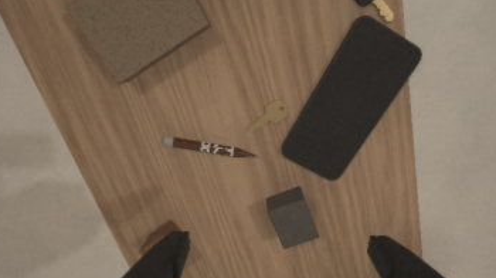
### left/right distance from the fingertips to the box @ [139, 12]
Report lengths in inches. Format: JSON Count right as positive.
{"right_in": -4.2}

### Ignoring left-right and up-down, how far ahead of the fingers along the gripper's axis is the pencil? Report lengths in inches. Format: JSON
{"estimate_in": 8.1}

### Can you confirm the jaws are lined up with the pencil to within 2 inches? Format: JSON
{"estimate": false}

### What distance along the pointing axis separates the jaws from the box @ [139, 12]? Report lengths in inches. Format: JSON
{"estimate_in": 7.6}

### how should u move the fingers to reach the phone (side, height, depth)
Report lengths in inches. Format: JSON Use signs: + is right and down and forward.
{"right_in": 3.2, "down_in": -0.9, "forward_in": 8.1}

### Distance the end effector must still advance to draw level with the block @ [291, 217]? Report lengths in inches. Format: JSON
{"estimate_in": 7.0}

